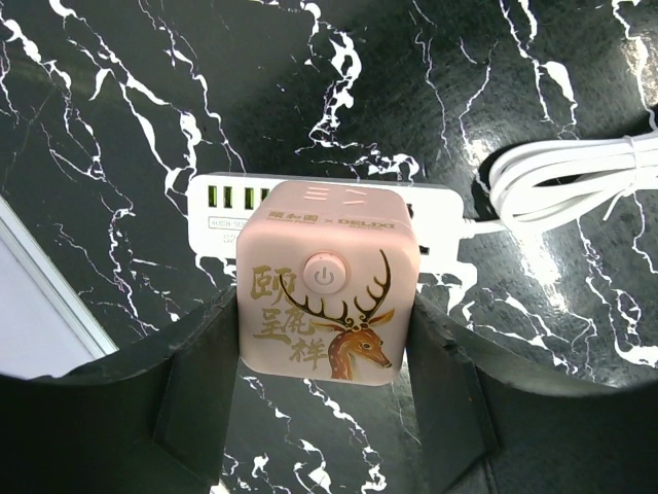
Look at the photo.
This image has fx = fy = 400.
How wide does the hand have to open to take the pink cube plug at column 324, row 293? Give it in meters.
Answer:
0.055
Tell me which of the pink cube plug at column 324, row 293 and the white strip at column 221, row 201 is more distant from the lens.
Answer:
white strip
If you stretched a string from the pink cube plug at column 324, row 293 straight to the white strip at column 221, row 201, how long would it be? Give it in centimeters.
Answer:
13.3
